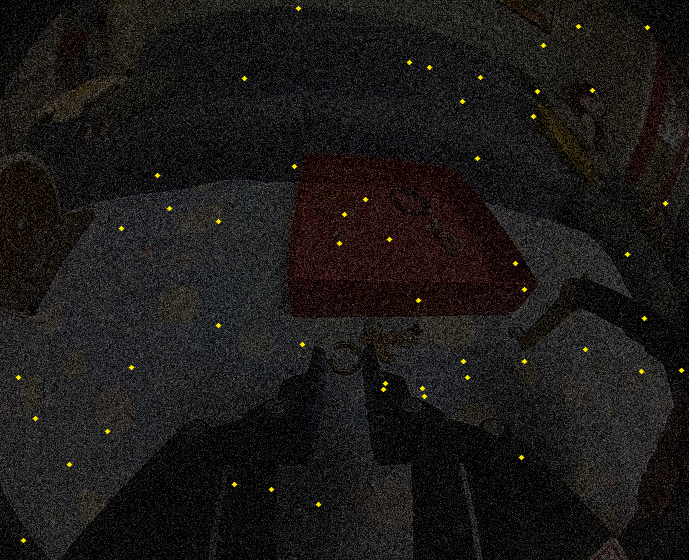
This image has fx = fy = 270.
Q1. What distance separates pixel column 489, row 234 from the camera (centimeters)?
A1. 30.0

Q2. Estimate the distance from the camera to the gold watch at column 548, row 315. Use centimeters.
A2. 14.4

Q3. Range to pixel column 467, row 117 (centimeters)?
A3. 88.3

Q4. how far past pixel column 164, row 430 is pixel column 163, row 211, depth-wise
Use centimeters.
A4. 15.2

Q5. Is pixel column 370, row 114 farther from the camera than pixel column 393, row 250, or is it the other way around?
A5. pixel column 370, row 114

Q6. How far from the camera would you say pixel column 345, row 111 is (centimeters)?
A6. 69.0

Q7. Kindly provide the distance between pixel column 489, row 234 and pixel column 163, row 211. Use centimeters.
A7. 43.4

